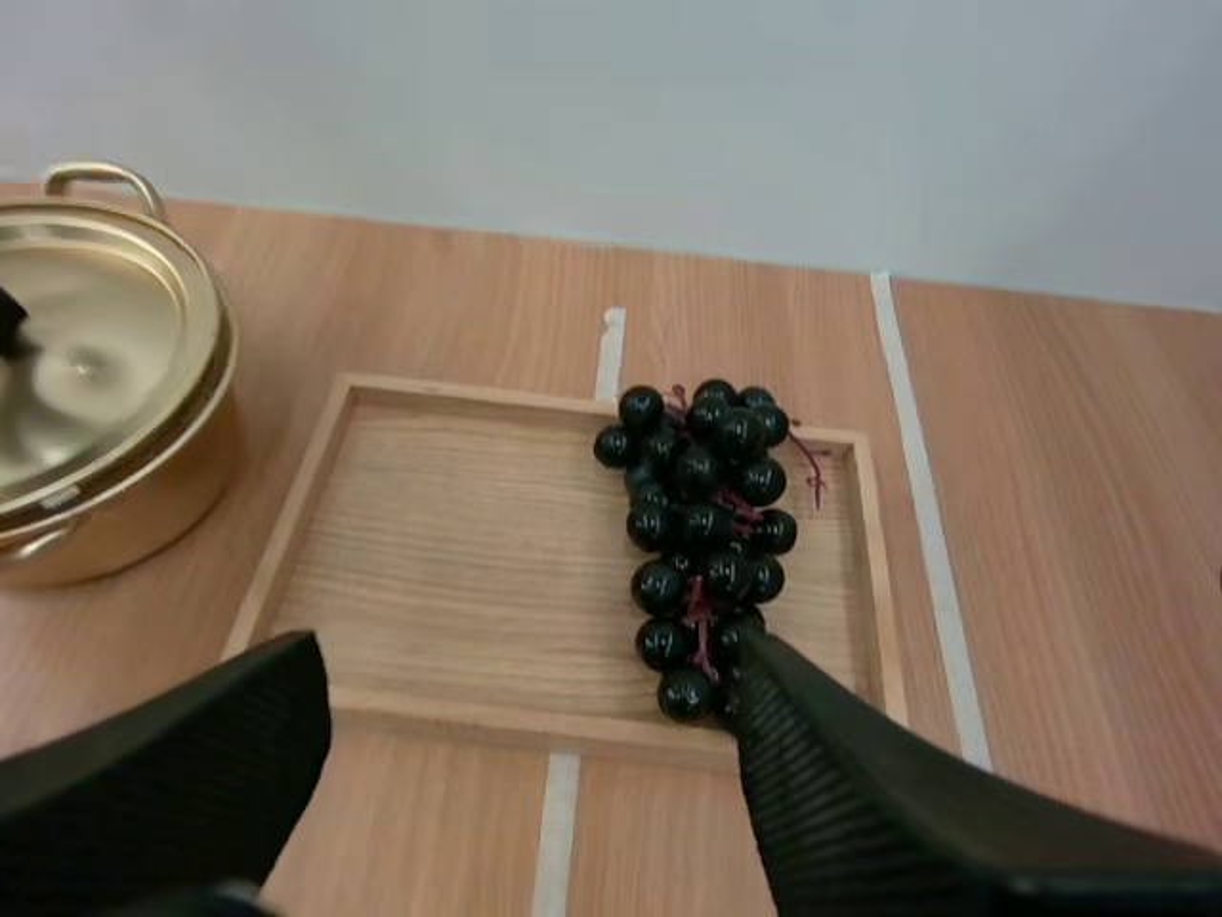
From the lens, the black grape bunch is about 0.302 m away.
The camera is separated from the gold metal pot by 0.280 m.
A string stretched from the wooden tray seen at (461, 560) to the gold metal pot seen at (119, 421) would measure 0.142 m.
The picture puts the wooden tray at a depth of 0.324 m.
